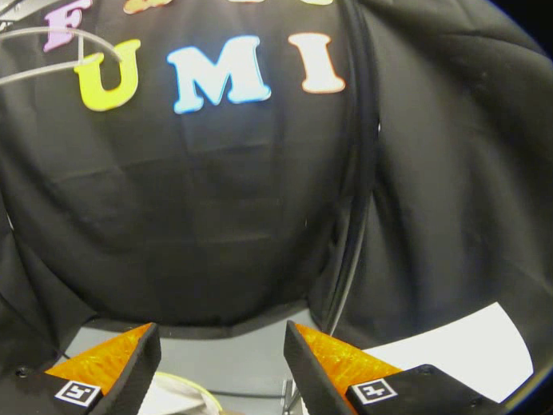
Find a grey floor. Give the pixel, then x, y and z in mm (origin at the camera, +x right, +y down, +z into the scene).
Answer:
(235, 368), at (-128, 726, 827)

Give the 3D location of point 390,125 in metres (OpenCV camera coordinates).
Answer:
(0.388, -0.304, 0.749)

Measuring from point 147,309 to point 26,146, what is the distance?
97.8cm

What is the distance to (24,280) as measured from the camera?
2.159 ft

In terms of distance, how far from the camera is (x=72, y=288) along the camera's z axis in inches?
33.04

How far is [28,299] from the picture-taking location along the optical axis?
2.137 feet

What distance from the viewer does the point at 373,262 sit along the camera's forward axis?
2.919ft

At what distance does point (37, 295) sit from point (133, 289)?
534mm

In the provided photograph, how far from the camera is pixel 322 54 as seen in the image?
2.459 ft

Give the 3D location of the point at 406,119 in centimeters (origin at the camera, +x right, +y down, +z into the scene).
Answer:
(42.7, -31.3, 69.7)

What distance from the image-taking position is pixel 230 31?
70.5 cm

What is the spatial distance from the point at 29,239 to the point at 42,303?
0.39m

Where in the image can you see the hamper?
[173,397]

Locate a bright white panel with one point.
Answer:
(459, 352)

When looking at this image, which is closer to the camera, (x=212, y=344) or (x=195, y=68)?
(x=195, y=68)

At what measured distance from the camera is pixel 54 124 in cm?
66.1

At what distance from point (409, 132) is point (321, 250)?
2.116ft

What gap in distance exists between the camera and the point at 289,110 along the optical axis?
2.649 ft

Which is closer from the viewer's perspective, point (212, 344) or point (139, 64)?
point (139, 64)
